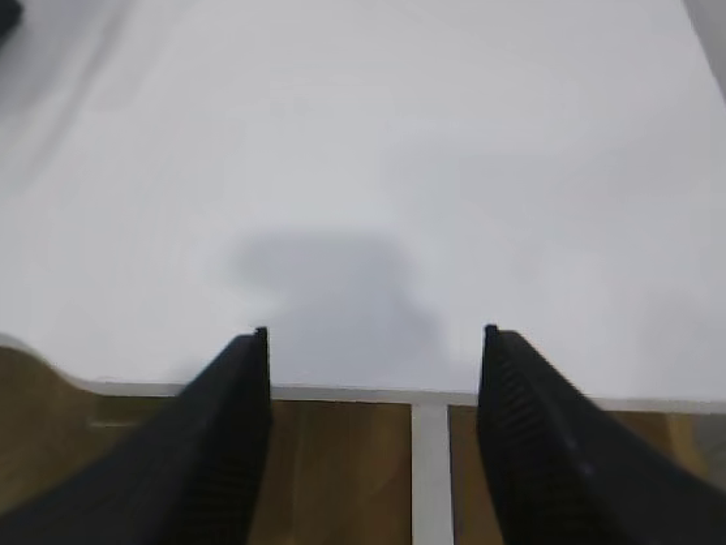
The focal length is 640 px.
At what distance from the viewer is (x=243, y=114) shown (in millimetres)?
438

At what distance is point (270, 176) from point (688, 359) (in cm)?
26.9

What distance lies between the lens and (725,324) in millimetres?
369

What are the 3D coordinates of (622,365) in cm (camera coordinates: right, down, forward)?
(14.2, 5.1, 35.1)

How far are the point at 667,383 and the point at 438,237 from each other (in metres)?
0.150

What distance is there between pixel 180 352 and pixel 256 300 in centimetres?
4.8

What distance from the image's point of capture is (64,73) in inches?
17.63

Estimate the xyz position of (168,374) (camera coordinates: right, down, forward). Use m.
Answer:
(-0.099, 0.052, 0.335)

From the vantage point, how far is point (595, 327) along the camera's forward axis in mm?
363

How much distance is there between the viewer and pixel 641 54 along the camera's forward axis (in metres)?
0.497

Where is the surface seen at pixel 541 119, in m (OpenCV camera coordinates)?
(0.128, -0.110, 0.452)

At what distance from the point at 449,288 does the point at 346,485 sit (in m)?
0.967

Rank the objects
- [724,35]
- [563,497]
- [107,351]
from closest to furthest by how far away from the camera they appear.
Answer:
[563,497], [107,351], [724,35]

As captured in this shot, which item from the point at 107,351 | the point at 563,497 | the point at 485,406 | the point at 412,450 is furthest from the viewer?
the point at 412,450

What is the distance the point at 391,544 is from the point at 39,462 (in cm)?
62.9

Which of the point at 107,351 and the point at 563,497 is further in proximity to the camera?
the point at 107,351

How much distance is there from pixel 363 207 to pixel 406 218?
0.028m

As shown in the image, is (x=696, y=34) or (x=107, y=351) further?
(x=696, y=34)

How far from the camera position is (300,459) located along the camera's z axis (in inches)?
49.72

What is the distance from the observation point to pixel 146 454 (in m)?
0.081

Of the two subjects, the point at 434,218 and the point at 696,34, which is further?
the point at 696,34

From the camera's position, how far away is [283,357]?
34.3 cm

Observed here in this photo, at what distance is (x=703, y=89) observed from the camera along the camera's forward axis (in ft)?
1.574
